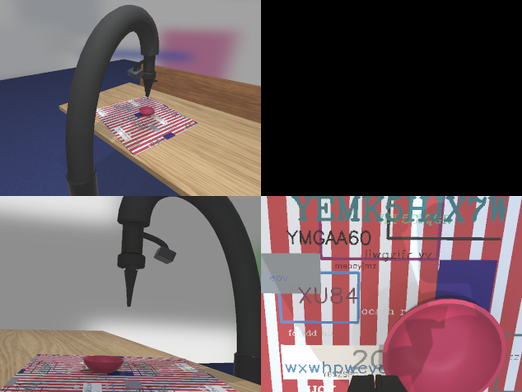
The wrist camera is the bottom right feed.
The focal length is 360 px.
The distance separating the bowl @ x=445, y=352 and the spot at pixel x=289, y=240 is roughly 145 millimetres.
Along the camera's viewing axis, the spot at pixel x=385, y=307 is 276 millimetres out.
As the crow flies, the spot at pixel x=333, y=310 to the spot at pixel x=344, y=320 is 12 millimetres.
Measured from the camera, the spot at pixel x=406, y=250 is 262 millimetres away.
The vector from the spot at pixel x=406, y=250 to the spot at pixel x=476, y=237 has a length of 49 millimetres.
